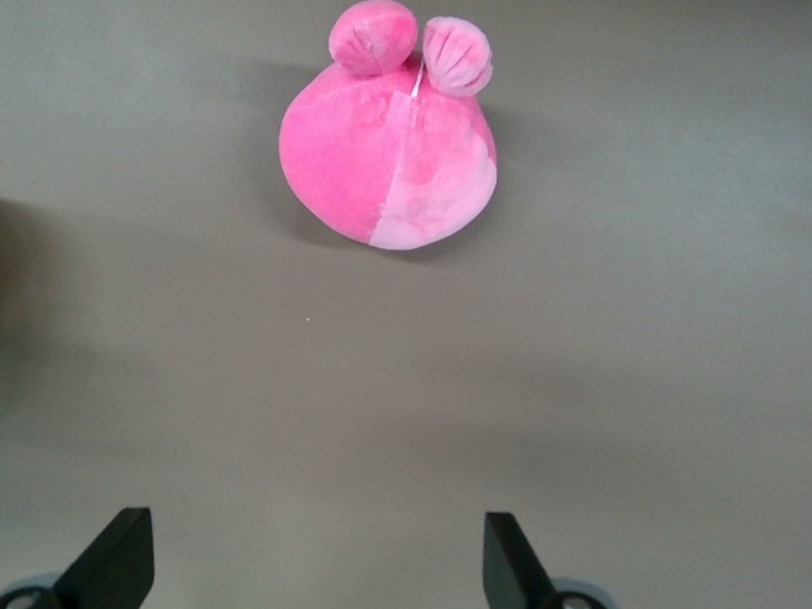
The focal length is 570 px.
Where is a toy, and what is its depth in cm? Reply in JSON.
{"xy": [390, 156], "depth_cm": 41.8}
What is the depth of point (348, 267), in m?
0.58
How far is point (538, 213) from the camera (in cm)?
56.7
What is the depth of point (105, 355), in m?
0.59
